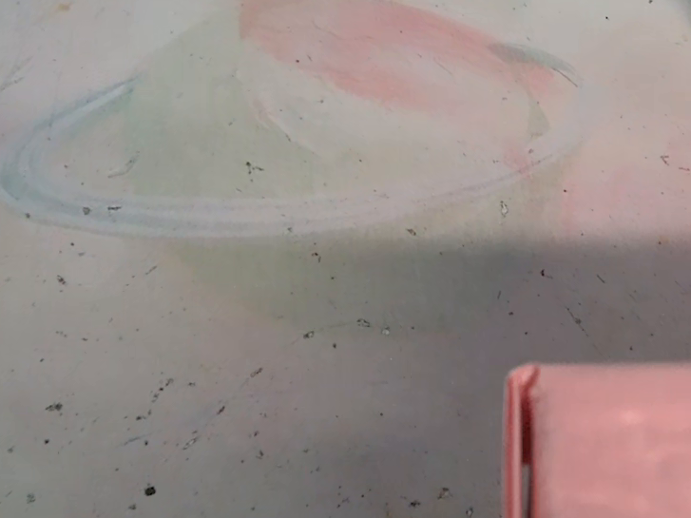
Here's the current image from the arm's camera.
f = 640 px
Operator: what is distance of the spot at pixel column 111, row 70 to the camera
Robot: 32.5 centimeters
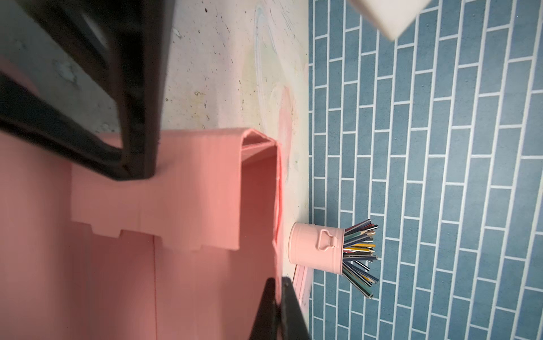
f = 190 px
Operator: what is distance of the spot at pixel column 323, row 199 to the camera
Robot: 60.6 centimeters
